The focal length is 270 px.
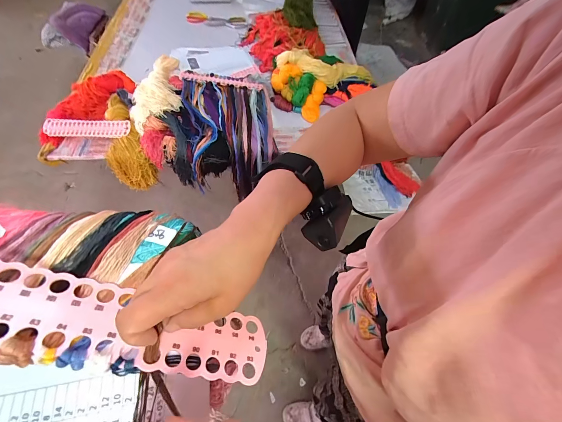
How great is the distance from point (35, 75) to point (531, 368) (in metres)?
2.704

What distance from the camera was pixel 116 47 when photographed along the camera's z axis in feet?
3.543

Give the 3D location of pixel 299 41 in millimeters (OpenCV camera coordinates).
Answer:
(81, -760, 1190)

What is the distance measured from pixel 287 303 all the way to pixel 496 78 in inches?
46.05

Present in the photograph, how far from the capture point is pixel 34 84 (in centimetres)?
186.7

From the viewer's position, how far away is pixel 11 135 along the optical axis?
136.2 centimetres

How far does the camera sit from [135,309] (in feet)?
0.556

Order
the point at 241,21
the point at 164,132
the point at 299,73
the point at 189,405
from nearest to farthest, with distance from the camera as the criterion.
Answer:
1. the point at 189,405
2. the point at 164,132
3. the point at 299,73
4. the point at 241,21

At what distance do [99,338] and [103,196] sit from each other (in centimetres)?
160.0

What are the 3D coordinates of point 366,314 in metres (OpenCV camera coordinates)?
(0.119, 0.145, 0.369)

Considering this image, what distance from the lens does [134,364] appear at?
0.190 meters

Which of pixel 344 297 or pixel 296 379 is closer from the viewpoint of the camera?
pixel 344 297

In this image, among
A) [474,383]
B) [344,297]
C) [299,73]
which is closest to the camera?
[474,383]

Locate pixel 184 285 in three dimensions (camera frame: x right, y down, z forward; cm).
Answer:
(-6.4, 4.9, 17.6)

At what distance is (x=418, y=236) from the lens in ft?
0.758

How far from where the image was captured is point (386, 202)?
158.5 centimetres

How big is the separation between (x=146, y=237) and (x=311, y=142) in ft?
0.616

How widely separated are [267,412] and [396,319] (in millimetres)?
999

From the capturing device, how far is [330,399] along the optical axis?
0.492 m

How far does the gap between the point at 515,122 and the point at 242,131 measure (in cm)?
78.2

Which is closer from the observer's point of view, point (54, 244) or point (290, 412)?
point (54, 244)

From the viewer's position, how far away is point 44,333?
0.178 m

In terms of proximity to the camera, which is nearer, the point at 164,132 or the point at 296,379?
the point at 164,132
